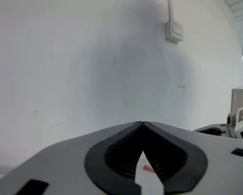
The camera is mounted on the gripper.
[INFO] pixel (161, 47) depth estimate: 370 mm
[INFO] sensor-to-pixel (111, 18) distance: 295 mm
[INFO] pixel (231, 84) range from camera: 678 mm
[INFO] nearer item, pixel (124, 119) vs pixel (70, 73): pixel (70, 73)
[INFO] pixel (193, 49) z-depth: 432 mm
